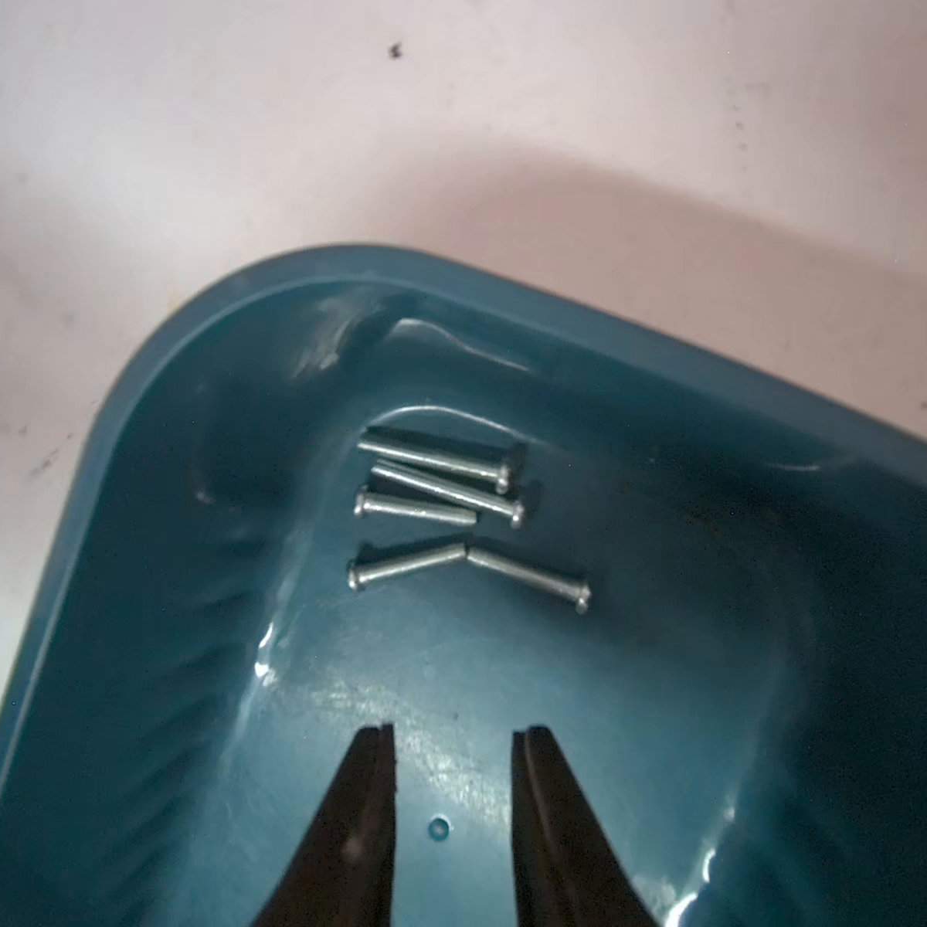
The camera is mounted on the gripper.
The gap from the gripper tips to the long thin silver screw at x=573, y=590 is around 2.1 inches.
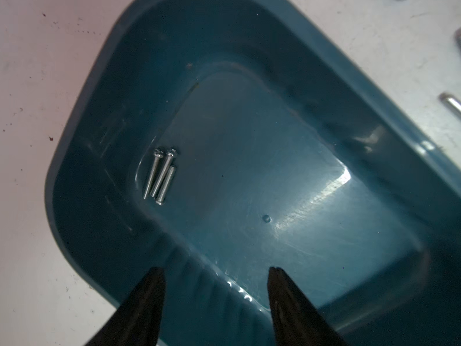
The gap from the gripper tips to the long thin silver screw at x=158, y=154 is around 3.6 inches.
